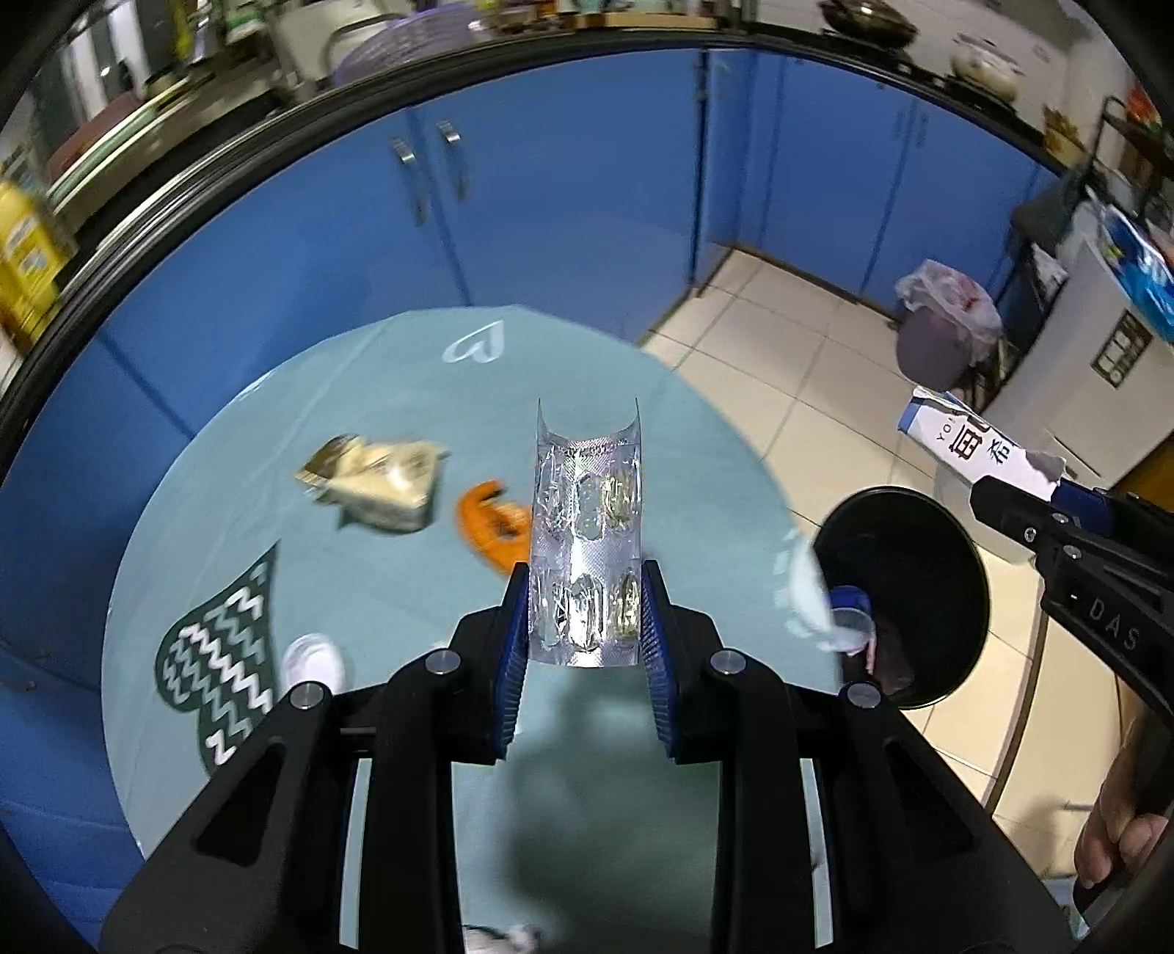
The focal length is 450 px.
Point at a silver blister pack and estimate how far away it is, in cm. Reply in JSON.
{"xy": [585, 534], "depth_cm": 11.5}
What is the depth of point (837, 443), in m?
0.96
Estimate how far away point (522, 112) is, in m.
0.45
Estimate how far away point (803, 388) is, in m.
1.05
